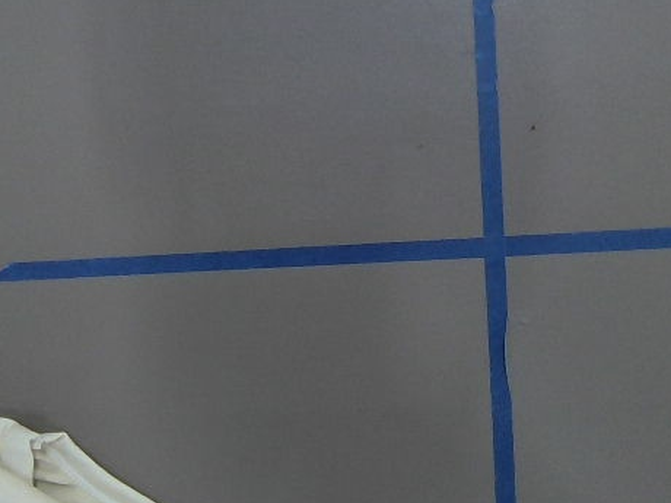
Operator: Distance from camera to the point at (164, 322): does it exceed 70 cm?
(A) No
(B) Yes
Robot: A
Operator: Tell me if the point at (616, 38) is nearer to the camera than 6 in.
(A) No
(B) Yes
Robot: A
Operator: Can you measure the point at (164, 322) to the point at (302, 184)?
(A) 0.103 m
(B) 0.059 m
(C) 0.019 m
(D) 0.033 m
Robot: A
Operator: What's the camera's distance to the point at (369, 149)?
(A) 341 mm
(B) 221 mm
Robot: A
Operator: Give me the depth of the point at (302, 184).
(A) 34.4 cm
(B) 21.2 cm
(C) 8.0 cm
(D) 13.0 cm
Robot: A
